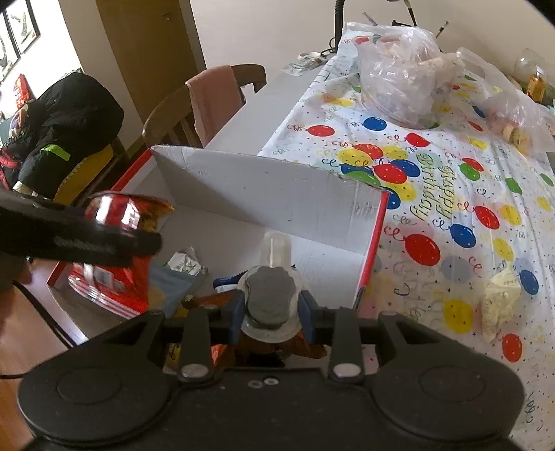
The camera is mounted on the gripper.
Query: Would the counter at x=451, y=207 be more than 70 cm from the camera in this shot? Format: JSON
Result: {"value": false}
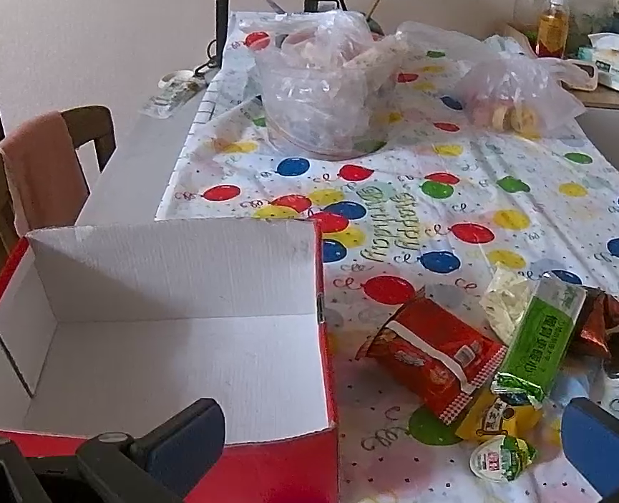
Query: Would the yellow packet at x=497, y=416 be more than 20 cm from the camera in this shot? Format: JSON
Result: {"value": true}
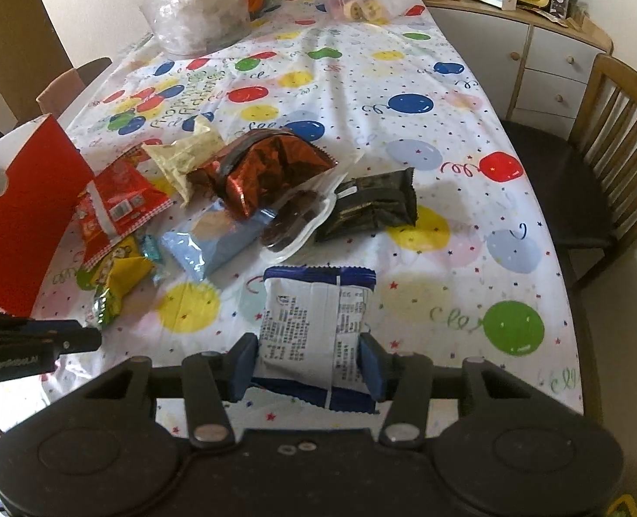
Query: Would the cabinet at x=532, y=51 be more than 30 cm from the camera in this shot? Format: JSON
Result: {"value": true}
